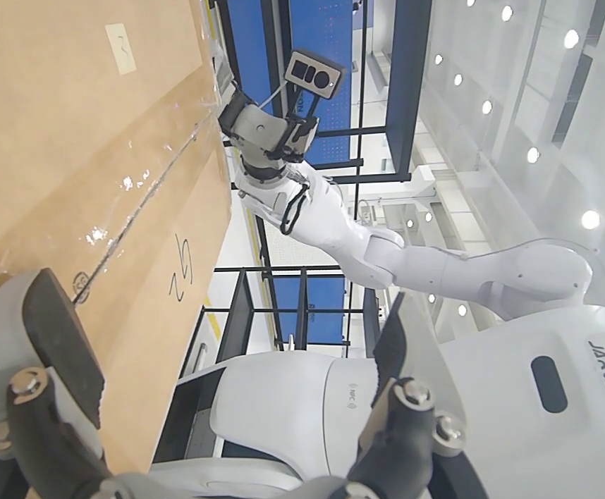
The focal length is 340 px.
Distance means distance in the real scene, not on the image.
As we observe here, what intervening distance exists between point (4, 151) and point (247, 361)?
1.869ft

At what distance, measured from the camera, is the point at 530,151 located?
4.96m

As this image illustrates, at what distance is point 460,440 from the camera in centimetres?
7.8

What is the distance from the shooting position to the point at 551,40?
15.381 ft

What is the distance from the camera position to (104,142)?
0.437 ft

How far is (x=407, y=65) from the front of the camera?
93.8cm

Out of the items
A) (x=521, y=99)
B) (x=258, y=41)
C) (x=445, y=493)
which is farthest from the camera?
(x=521, y=99)

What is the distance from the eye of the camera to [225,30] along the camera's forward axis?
264.5cm

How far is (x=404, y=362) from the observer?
95 millimetres

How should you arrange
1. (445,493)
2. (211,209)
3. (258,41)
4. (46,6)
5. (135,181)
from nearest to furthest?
(445,493) < (46,6) < (135,181) < (211,209) < (258,41)

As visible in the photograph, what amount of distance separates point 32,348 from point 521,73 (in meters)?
6.06

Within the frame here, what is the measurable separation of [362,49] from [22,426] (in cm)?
314.6

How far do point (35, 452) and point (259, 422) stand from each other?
499 millimetres

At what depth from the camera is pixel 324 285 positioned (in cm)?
385.6

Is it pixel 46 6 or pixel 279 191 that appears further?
pixel 279 191

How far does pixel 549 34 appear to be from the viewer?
4.69m

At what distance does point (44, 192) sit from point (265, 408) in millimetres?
489

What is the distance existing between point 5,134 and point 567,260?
2.112 ft

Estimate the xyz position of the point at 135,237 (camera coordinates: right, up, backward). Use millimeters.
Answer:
(-83, 7, -158)

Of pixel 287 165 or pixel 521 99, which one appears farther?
pixel 521 99

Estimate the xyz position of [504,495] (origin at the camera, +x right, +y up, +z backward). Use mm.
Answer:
(218, -261, -368)

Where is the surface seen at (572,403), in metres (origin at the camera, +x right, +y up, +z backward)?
(0.279, -0.159, -0.377)

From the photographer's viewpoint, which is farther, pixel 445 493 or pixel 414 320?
pixel 414 320
